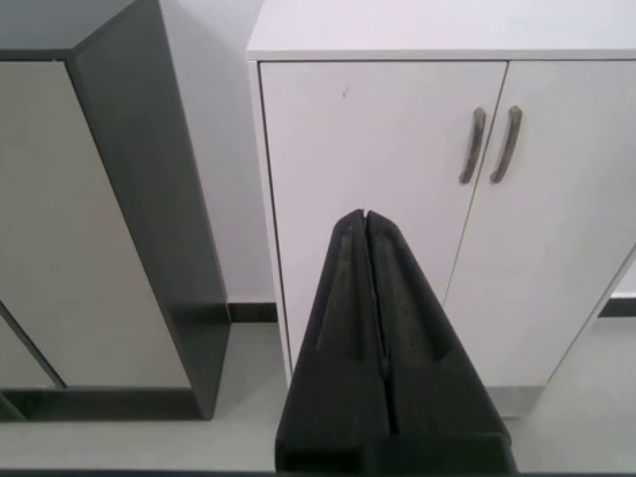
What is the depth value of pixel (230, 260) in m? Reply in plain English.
From the viewpoint of this photo, pixel (230, 260) is 0.985 m away.

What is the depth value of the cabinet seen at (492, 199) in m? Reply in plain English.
From the viewpoint of this photo, the cabinet seen at (492, 199) is 0.531 m away.

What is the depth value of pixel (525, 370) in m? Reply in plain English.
From the viewpoint of this photo, pixel (525, 370) is 0.785 m away.

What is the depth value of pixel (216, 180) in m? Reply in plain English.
From the viewpoint of this photo, pixel (216, 180) is 0.848 m away.

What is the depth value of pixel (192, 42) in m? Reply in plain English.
From the viewpoint of this photo, pixel (192, 42) is 0.686 m away.

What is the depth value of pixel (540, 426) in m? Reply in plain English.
From the viewpoint of this photo, pixel (540, 426) is 0.924 m away.

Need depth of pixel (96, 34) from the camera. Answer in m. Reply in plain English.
Seen from the camera, pixel (96, 34) lies at a depth of 0.475 m.

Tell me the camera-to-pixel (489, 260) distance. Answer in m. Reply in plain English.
The depth of pixel (489, 260) is 0.599 m.

